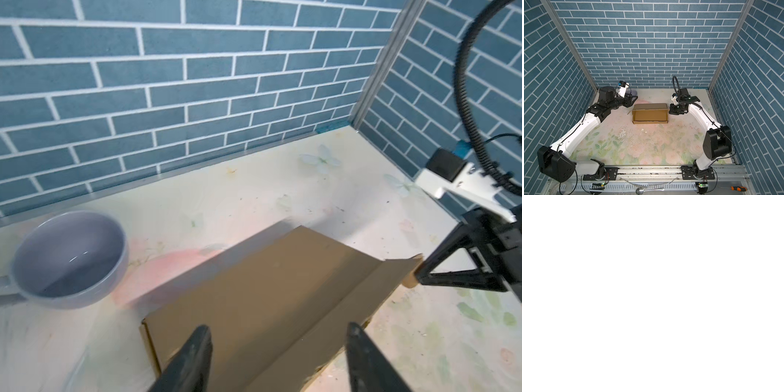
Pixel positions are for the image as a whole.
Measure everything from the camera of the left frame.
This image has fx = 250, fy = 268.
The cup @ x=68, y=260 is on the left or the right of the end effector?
left
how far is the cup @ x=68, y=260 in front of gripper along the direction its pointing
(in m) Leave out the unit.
0.226
